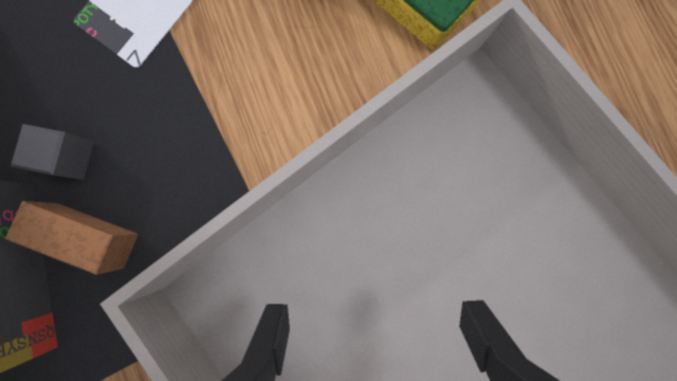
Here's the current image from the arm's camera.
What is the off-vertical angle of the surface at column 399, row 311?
90°
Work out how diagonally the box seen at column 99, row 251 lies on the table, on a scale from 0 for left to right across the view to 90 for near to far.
20°
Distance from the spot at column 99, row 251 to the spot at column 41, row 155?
6.2 cm
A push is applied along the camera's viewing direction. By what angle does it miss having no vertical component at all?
85°
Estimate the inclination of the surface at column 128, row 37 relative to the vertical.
90°
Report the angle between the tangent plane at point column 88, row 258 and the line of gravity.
90°
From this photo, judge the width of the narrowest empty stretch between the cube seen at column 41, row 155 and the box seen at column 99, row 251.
1.7 cm
